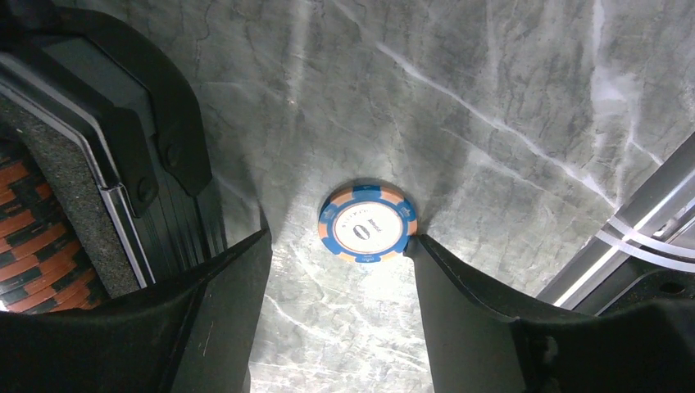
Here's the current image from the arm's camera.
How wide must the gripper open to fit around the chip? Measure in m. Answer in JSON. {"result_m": 0.039}
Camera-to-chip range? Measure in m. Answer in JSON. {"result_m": 0.141}
